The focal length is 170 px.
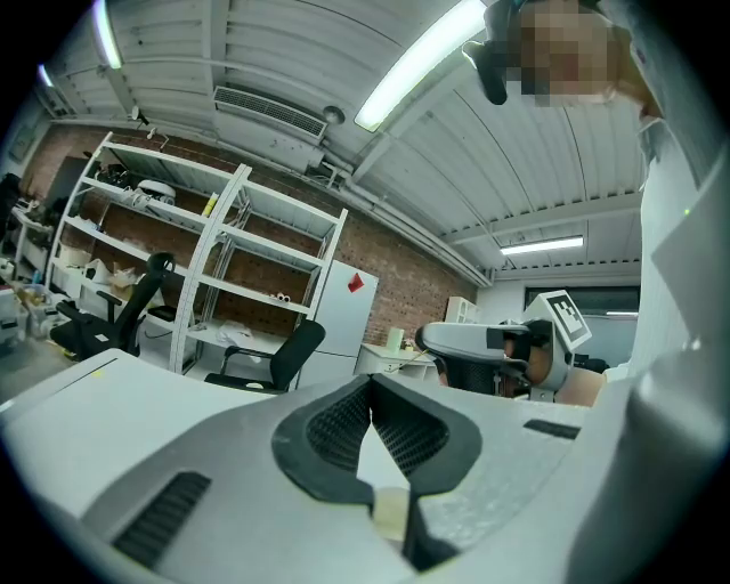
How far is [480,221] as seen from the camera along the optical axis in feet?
6.785

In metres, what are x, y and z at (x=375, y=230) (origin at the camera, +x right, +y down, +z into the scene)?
(0.133, -0.892, 2.493)

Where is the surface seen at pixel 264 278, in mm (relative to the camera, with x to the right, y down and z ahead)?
(-1138, -130, 1745)

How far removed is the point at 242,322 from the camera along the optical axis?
5.335 feet

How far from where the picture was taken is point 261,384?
958mm

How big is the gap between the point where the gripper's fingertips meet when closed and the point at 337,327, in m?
1.491

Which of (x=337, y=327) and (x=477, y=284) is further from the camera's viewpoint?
(x=477, y=284)

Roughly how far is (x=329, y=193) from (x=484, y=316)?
160.47 inches

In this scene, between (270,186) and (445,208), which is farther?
(445,208)

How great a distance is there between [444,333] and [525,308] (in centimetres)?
455.3

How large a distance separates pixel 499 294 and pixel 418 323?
2.311 metres

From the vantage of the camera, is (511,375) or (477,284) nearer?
(511,375)

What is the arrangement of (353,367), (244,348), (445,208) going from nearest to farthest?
1. (244,348)
2. (353,367)
3. (445,208)

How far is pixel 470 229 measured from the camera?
2.483 metres

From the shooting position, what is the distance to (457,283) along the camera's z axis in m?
3.518

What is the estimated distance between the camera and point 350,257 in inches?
90.07

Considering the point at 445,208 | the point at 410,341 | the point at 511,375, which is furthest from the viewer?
the point at 410,341

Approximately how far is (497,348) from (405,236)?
9.282 ft

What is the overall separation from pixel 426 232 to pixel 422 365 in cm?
194.4

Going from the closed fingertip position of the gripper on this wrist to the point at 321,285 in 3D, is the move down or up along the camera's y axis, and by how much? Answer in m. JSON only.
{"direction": "up", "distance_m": 0.094}

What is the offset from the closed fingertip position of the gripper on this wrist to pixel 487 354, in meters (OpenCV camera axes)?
(0.097, 0.002, 0.017)

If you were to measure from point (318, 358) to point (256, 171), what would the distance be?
2.293 metres

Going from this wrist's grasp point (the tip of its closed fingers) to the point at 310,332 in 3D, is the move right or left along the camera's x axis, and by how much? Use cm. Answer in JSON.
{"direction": "left", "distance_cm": 33.8}

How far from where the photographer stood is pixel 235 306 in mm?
1591

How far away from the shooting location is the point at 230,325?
1.312 metres

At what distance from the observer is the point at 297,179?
6.310 feet

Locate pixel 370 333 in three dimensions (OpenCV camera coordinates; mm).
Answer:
(47, 621, 2438)
